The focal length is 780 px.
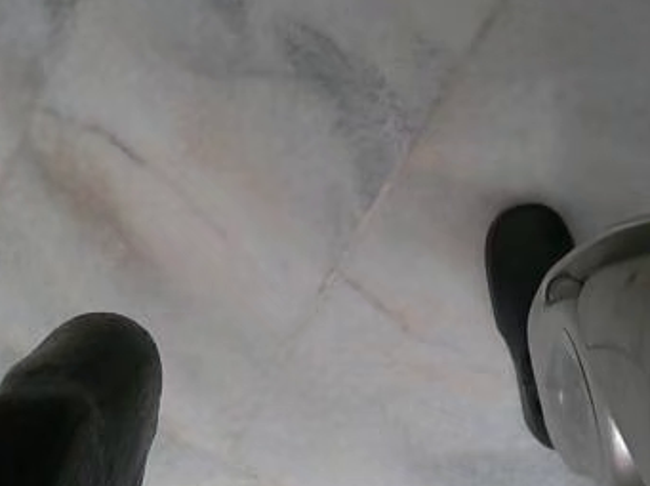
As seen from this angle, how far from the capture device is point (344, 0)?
576 mm

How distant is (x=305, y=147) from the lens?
0.591m

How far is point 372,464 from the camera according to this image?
60.9 cm

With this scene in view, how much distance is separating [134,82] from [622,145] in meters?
0.364

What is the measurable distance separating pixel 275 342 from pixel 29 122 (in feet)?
0.832

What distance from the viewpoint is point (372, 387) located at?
603mm

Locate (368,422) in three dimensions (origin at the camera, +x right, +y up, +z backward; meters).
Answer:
(0.035, -0.142, -0.606)

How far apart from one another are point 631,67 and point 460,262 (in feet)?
0.602

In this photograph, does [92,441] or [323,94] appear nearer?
[92,441]

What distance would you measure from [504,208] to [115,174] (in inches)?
11.71

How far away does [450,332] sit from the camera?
23.26 inches

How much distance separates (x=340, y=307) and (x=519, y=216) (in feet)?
0.497

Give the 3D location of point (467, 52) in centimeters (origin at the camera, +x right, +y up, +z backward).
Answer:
(10.3, 13.6, -56.9)

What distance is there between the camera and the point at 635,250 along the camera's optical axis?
0.293 meters

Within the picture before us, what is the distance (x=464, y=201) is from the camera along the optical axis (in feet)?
1.902

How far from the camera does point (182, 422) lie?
62.6 centimetres

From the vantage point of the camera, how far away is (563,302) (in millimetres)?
330

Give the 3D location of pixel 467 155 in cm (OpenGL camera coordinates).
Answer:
(10.5, 6.4, -57.6)

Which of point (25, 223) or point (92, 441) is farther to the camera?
point (25, 223)

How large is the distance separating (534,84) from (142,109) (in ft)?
0.957

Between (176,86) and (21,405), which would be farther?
(176,86)
